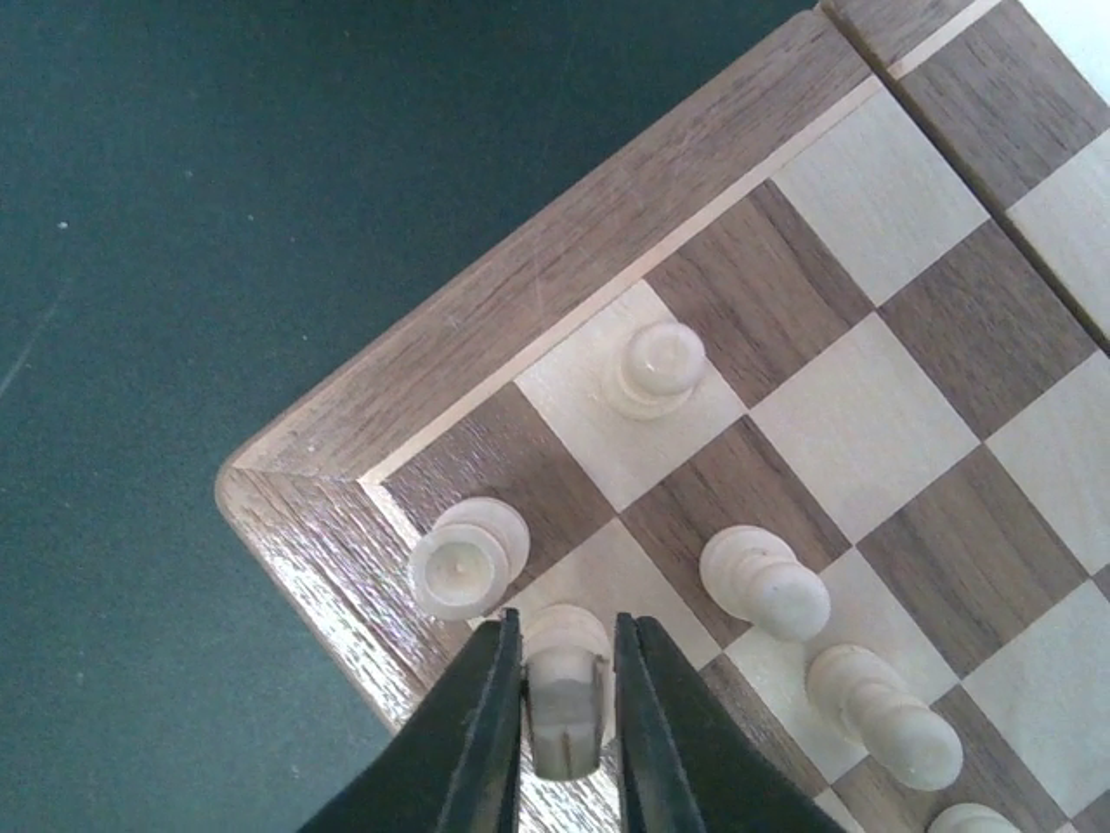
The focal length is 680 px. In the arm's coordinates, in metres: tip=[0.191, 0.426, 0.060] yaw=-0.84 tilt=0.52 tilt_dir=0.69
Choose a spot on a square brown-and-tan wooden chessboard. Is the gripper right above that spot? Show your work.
Square brown-and-tan wooden chessboard: at (573, 261)
Going straight down, the gripper lands at: (567, 654)
Gap right in the picture: about 0.002 m
Gap up in the picture: about 0.063 m
Picture right, in the arm's axes = (cos(yaw), sin(yaw)) = (cos(-0.84), sin(-0.84)) = (0.667, -0.745)
Picture up, in the arm's axes = (-sin(yaw), cos(yaw)) = (0.745, 0.667)
Move = gap right * picture right + gap up * picture up = 0.002 * (0.667, -0.745) + 0.063 * (0.745, 0.667) = (0.048, 0.041) m
Target = tip + move = (0.191, 0.426) + (0.048, 0.041) = (0.239, 0.467) m
Distance to move = sqrt(0.048^2 + 0.041^2) = 0.063 m
Lined up (within 0.02 m)? 0.063 >= 0.02, so no
